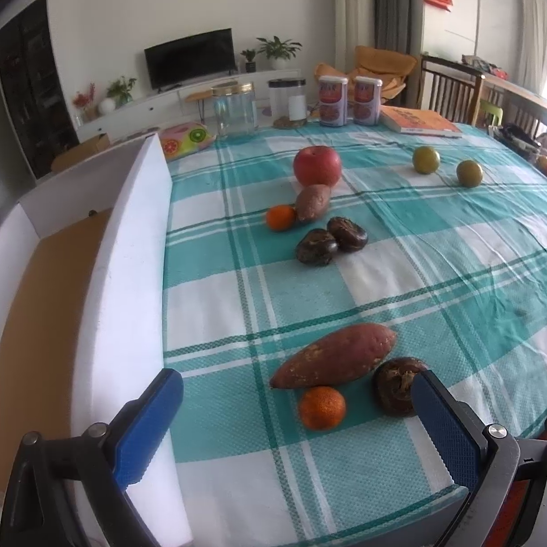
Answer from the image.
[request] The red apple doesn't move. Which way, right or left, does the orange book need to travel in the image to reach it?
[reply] Left
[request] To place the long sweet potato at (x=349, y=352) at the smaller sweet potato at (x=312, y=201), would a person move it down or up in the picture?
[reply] Up
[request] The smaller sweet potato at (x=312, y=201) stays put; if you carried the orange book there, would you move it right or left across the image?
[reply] Left
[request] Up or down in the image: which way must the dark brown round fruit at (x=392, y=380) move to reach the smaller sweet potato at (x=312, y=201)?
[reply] Up
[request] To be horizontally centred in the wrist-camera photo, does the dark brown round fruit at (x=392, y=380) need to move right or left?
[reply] Left
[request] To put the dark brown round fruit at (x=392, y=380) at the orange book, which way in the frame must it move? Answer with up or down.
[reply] Up
